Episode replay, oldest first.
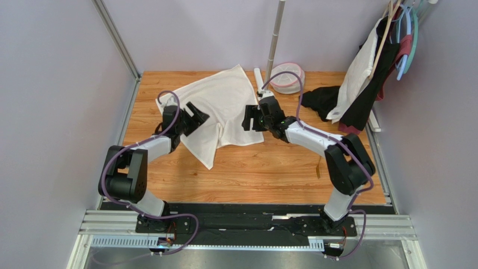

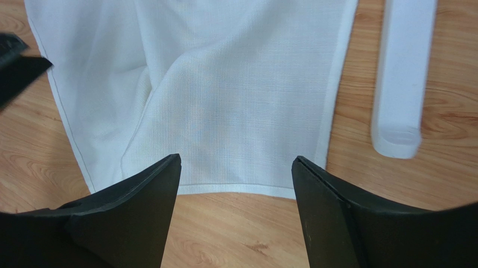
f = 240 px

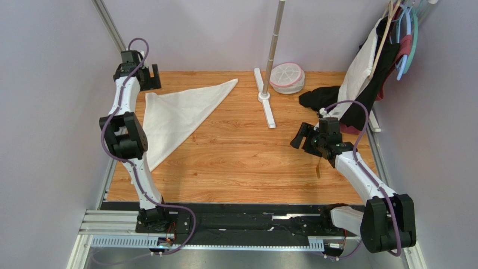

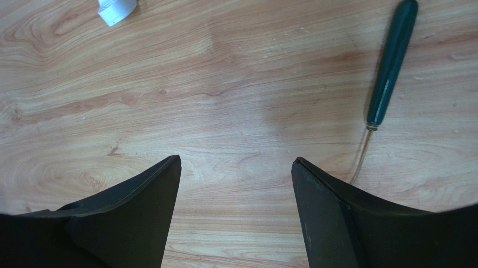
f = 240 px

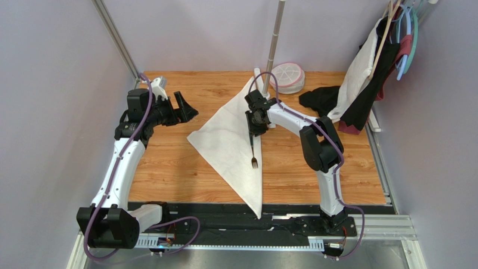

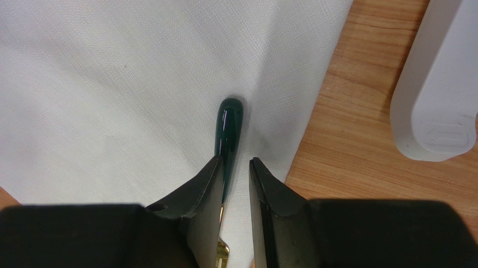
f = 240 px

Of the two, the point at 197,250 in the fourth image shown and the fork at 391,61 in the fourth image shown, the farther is the point at 197,250 in the fourth image shown.
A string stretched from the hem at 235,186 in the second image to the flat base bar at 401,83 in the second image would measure 174 millimeters.
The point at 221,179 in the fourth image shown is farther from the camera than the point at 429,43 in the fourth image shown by 89 millimeters.
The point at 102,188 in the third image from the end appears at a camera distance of 324 millimeters.
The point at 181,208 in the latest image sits 70 millimeters from the camera.
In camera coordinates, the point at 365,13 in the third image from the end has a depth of 167 millimeters.
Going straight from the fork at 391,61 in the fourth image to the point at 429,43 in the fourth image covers 28 millimeters.
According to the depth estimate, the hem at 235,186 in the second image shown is 254 millimeters from the camera.
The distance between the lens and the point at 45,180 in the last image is 211 millimeters.
